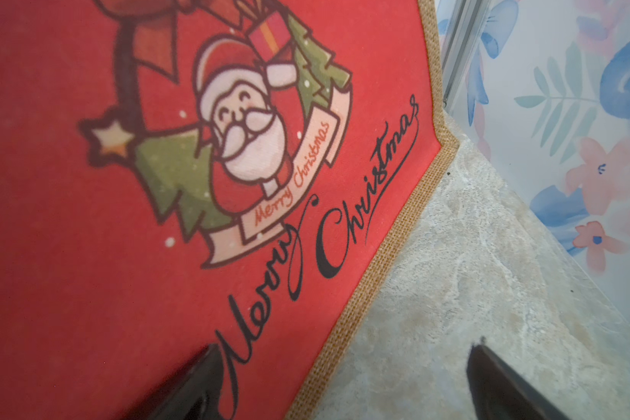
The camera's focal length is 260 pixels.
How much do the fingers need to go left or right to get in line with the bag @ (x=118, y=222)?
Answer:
63 mm to the left to line up with the bag @ (x=118, y=222).
